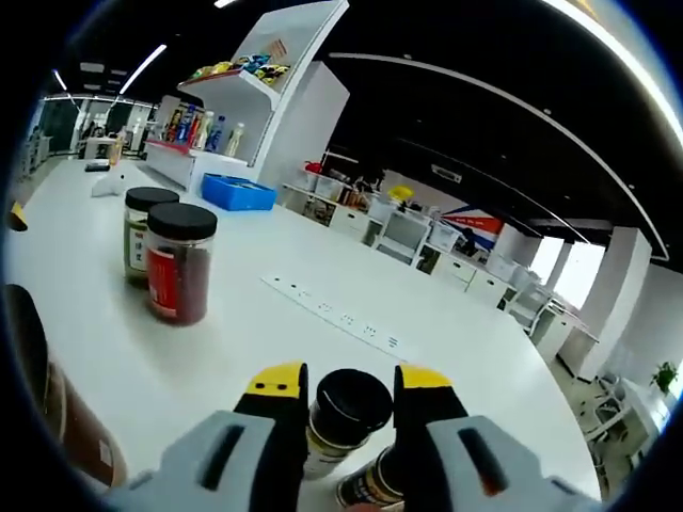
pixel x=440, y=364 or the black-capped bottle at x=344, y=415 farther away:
Pixel x=440, y=364.
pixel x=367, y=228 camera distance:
2316 millimetres.
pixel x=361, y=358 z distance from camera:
282 millimetres.
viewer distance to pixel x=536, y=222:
4387 millimetres.
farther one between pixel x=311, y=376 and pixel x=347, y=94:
Pixel x=347, y=94.
